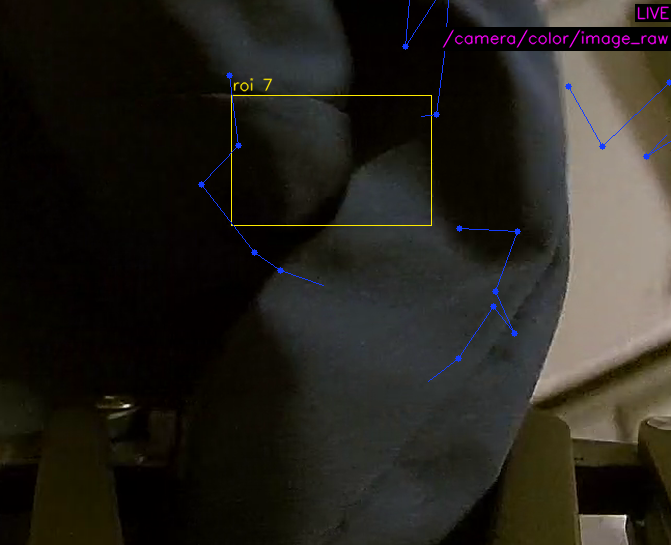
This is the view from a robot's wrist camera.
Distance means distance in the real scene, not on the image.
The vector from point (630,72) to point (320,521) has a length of 2.25 meters.
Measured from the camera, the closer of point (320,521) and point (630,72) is point (320,521).
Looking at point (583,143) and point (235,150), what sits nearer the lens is point (235,150).
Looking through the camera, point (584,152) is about 2.10 meters away.
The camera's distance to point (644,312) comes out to 1.90 meters.
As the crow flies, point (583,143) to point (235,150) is 2.16 meters.
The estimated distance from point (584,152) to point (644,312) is 0.50 meters.
